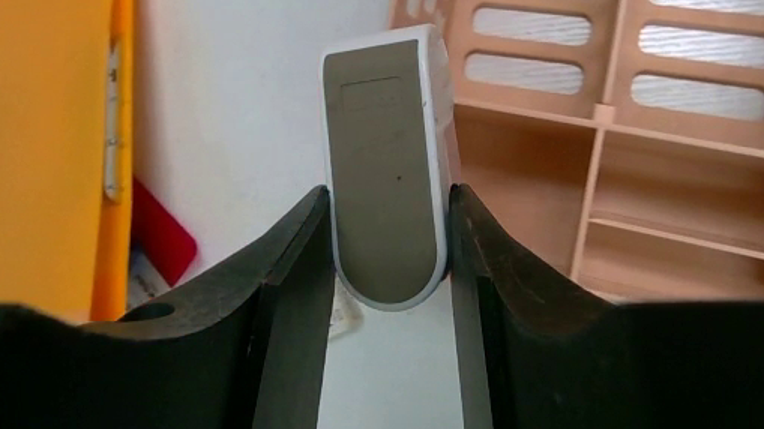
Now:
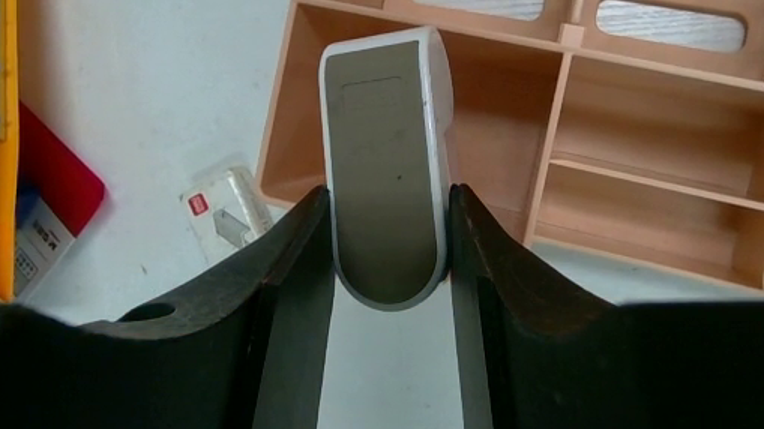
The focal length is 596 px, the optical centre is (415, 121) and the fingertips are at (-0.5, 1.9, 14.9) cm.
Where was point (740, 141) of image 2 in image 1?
out of view
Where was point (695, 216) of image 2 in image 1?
[729, 271]
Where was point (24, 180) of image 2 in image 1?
[133, 238]
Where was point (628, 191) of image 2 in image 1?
[665, 247]
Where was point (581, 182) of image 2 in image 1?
[622, 240]
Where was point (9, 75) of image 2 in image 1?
[125, 147]
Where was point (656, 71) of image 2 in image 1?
[680, 143]
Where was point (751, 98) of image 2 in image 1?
out of view
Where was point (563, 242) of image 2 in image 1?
[605, 293]
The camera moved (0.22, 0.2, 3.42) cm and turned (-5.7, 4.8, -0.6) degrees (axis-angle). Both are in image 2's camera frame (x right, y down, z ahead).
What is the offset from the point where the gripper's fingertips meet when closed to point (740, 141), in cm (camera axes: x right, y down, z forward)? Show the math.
Match in image 1: out of view, so can't triangulate
Depth by eye ≈ 22.3 cm
Right of the camera = (x − centre x) × depth ÷ focal length = (740 − 415) × 22.3 ÷ 596 = 12.2 cm
Down from the camera = (y − centre y) × depth ÷ focal length = (141 − 121) × 22.3 ÷ 596 = 0.7 cm
Offset = (right, down, depth) − fingertips = (12.2, 0.7, 22.3) − (-0.5, 1.9, 14.9) = (12.7, -1.2, 7.4) cm
Between the fingers? no
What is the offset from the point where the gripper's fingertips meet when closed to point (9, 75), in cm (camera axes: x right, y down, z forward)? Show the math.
Match in image 1: (125, 147)
Lens distortion: small
With the camera's turn undone = (125, 147) rotated by (5.7, -4.8, 0.6) degrees = (60, 84)
Shift in x = 60 − 9 = 51 px
Pixels from centre = 60 − 415 = -355 px
Depth = (focal length × move right − pixels from centre × move ahead) ÷ shift = (596 × 0.22 − (-355) × 3.42) ÷ 51 = (131.12 − (-1214.1)) ÷ 51 = 1345.22 ÷ 51 = 26.4 cm
Right of the camera ≈ -18.3 cm
Down from the camera ≈ -2.0 cm
Offset = (right, down, depth) − fingertips = (-18.3, -2.0, 26.4) − (-0.5, 1.9, 14.9) = (-17.8, -3.9, 11.5) cm
Between the fingers? no
